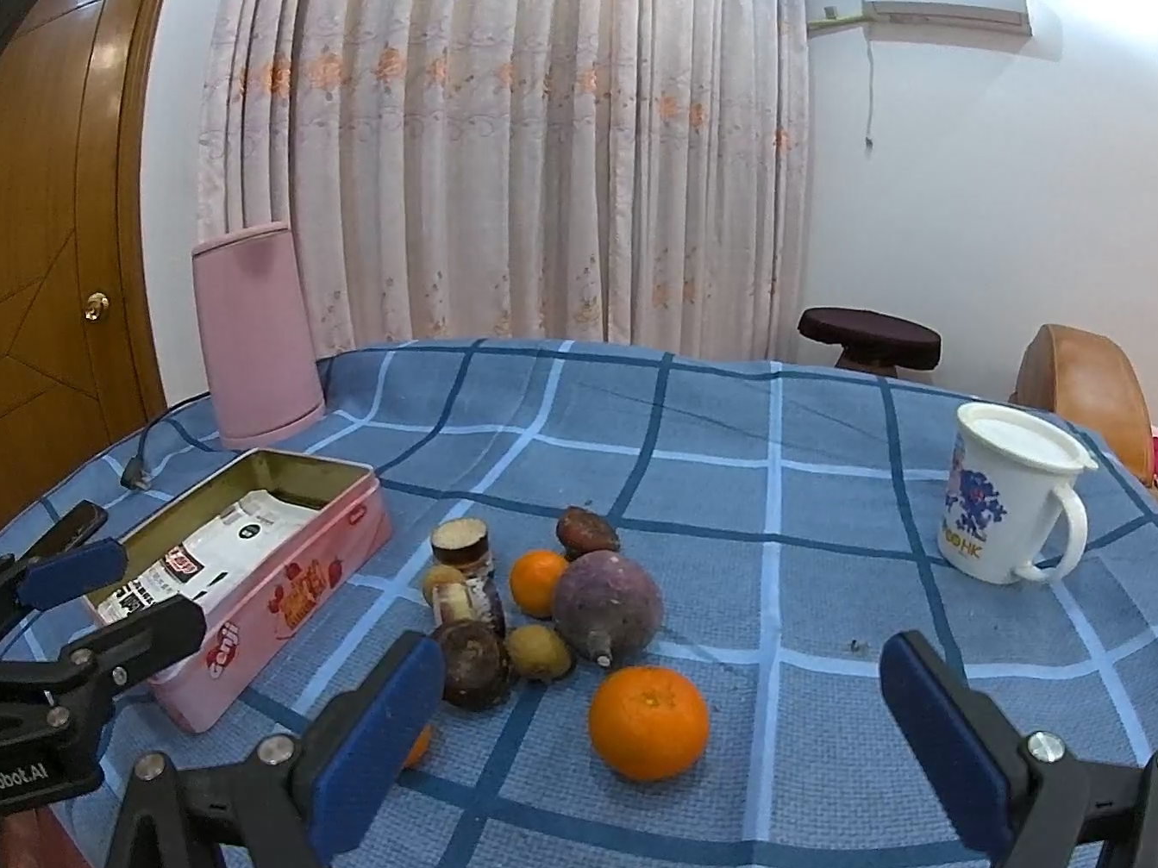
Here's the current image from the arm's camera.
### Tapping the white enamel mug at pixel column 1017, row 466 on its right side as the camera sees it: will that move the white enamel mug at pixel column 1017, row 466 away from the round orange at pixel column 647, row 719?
no

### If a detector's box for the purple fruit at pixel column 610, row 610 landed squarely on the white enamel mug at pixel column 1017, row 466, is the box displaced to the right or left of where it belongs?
right

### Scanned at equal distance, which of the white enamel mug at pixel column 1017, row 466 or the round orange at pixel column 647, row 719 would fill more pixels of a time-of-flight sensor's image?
the white enamel mug

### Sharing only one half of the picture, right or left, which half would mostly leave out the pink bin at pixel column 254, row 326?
right

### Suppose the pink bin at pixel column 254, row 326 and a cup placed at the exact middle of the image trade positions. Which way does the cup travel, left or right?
left

